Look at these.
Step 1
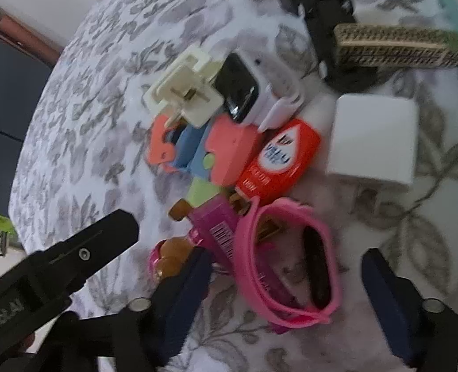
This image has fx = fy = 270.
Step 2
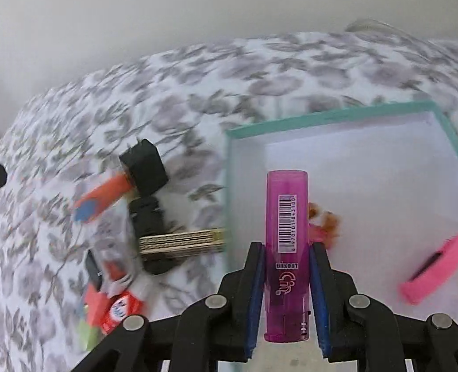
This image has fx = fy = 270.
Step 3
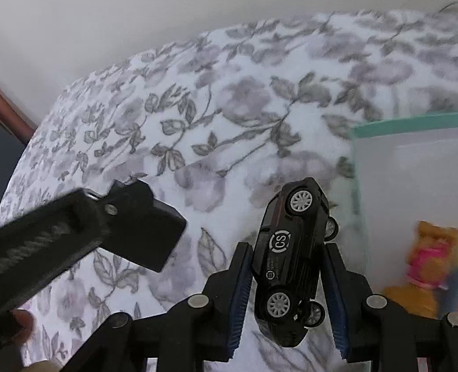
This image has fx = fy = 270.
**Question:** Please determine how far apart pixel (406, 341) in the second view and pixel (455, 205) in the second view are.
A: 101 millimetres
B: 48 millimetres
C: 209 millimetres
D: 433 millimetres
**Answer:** C: 209 millimetres

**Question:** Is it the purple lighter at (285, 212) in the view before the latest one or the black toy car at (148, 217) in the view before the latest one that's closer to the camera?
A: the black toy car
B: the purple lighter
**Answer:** B: the purple lighter

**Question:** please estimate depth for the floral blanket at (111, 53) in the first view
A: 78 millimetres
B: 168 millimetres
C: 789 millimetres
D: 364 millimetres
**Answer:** D: 364 millimetres

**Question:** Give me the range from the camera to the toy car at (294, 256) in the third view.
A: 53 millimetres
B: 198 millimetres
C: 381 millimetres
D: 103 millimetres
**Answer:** D: 103 millimetres

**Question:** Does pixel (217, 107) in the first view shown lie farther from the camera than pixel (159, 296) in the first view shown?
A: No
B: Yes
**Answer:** B: Yes

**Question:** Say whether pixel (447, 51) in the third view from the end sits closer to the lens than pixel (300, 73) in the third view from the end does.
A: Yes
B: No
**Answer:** A: Yes

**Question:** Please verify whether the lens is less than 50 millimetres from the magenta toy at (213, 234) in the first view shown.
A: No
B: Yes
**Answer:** A: No

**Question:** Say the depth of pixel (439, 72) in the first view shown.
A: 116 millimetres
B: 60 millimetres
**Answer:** A: 116 millimetres

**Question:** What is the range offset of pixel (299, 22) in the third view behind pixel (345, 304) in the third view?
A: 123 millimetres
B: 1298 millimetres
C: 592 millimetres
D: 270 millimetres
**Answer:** D: 270 millimetres

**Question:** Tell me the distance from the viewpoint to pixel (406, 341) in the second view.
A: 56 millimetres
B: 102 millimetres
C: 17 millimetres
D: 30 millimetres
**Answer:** A: 56 millimetres

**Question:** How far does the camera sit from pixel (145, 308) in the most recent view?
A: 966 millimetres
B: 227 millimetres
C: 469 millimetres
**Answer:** B: 227 millimetres

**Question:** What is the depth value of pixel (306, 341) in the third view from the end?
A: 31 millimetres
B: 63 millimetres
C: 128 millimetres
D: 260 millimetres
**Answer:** C: 128 millimetres

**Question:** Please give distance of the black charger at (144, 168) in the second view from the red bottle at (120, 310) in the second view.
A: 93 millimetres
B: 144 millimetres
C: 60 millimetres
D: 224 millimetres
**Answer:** B: 144 millimetres

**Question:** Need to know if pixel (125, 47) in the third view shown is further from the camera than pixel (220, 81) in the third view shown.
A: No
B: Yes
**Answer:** B: Yes

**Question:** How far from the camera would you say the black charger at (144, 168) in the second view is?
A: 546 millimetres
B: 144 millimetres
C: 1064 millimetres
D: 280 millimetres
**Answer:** D: 280 millimetres

